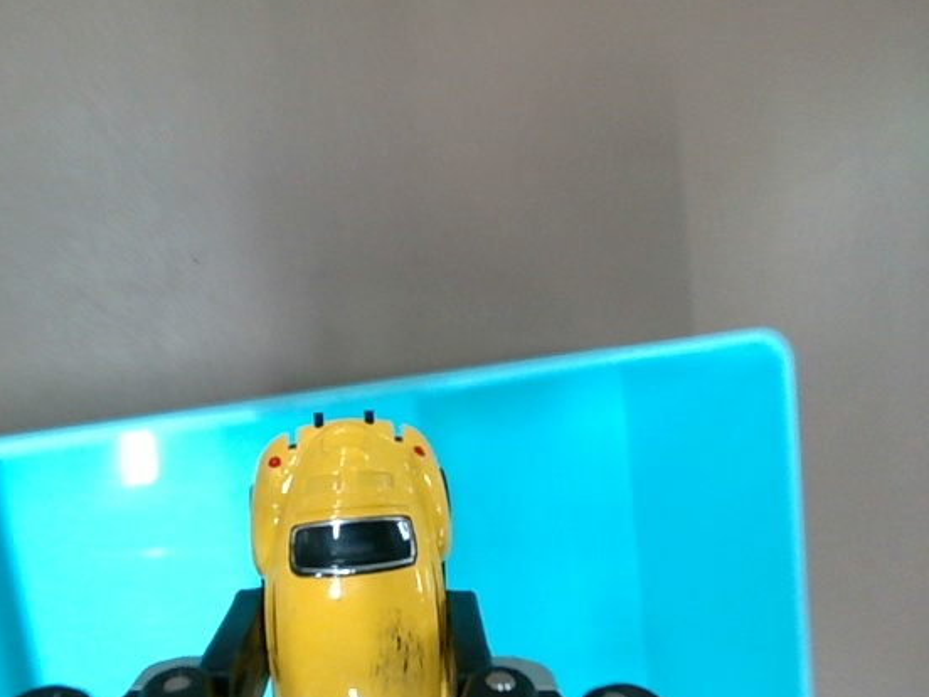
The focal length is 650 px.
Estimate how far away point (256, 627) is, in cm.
14.8
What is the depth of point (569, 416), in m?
0.32
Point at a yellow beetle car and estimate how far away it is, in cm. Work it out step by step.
Pixel: (350, 507)
Edges: (265, 597), (445, 593)
Size in pixels = sqrt((445 - 265)^2 + (597 - 593)^2) = 180 px
True size ≈ 3.9 cm
Depth = focal length * true size / size in pixels = 650 * 3.9 / 180 = 14.1 cm
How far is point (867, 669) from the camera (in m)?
0.38
